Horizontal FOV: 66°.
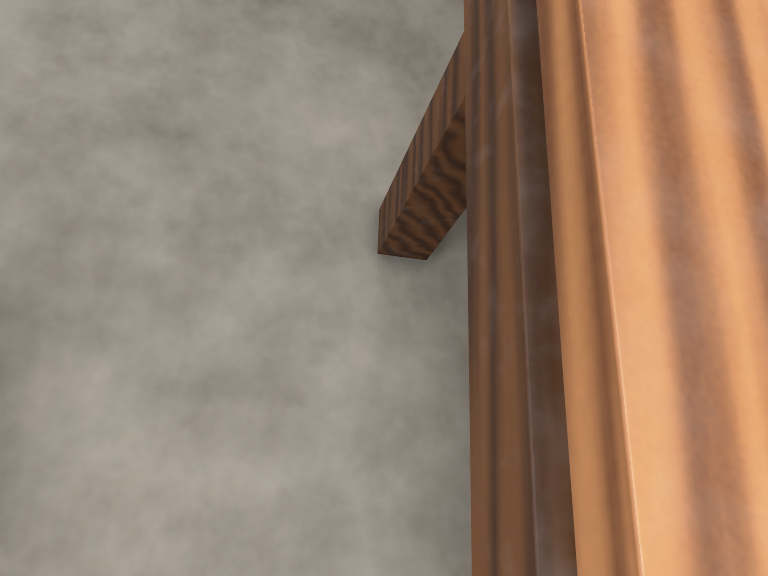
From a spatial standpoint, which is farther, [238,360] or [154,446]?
[238,360]

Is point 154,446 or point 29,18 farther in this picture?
point 29,18

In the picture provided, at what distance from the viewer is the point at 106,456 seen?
0.92 meters

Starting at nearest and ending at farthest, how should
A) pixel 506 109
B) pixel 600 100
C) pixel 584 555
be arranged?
pixel 584 555, pixel 600 100, pixel 506 109

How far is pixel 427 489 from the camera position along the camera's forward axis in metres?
1.02

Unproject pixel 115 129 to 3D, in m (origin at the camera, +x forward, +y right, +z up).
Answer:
(1.115, -0.504, 0.297)

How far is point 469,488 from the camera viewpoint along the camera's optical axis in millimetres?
1035

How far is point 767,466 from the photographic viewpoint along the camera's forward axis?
265mm

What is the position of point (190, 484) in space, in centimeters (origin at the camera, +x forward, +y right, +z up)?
(93.7, -30.5, -31.0)

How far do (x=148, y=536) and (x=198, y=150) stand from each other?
68.3 cm

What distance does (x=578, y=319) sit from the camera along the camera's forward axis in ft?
0.99

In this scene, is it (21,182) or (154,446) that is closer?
(154,446)

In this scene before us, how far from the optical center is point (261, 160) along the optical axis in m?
1.16

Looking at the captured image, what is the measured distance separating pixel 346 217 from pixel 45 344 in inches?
22.19

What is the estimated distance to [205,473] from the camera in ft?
3.11

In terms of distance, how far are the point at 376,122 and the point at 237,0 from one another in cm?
40.6

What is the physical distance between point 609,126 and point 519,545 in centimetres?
24.1

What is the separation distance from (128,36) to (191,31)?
123mm

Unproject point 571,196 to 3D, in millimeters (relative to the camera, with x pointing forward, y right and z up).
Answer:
(325, 103, 50)

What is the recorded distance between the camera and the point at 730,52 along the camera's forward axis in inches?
14.05

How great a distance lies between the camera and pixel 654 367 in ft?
0.88

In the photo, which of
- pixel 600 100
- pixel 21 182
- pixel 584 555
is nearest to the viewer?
pixel 584 555

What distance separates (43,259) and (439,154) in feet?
2.26
